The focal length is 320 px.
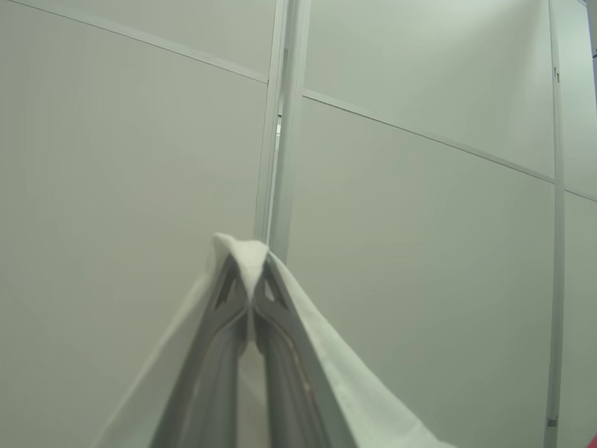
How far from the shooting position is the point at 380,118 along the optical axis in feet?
2.22

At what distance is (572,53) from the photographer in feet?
3.33

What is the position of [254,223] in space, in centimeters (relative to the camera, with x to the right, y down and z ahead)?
(-7.6, 0.0, 54.5)

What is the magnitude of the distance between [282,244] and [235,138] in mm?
196

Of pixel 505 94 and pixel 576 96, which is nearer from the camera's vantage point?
pixel 505 94

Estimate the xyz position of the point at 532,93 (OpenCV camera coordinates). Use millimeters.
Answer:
(602, -339, 914)

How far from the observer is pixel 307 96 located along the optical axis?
1.973 ft

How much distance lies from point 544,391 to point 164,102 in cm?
110.9

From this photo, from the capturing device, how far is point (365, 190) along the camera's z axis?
25.93 inches

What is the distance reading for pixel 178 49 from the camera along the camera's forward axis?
19.72 inches

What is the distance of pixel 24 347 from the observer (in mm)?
386

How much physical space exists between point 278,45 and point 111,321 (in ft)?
1.77

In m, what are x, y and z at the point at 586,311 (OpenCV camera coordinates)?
(0.802, 0.247, 0.974)

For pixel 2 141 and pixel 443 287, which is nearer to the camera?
pixel 2 141

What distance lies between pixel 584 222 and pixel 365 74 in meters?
0.79

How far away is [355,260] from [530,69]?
2.427 feet

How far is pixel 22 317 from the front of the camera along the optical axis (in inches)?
15.22

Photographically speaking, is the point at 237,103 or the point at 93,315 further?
the point at 237,103

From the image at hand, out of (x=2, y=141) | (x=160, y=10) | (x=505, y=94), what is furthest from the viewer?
(x=505, y=94)

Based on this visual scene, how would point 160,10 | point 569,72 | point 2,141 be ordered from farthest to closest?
point 569,72
point 160,10
point 2,141

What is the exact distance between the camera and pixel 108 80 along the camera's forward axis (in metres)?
0.45

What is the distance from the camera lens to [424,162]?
0.73 meters

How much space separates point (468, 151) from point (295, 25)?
1.568 ft
